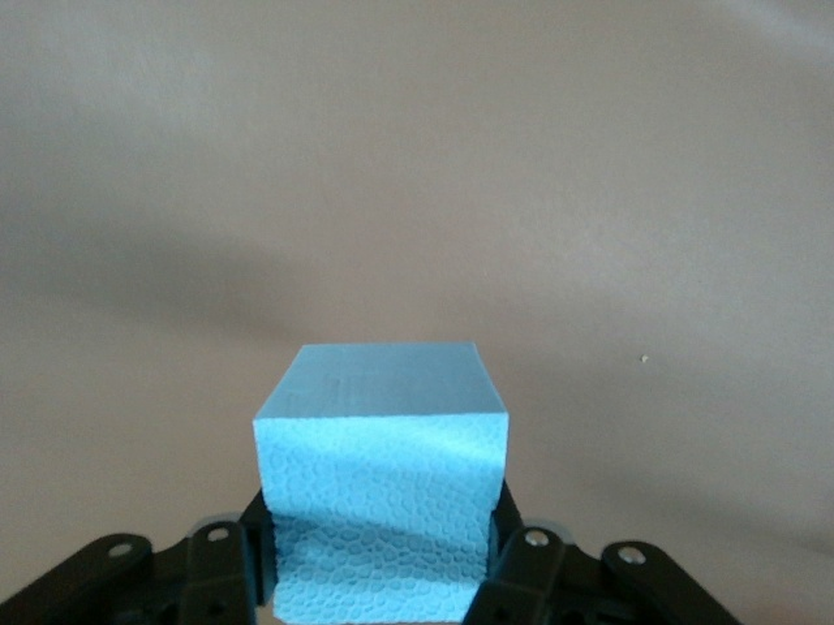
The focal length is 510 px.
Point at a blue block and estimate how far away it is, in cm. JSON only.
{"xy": [381, 439], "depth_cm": 11.5}
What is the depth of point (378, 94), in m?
0.341
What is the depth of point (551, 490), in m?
0.416
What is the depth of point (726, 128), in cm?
36.5
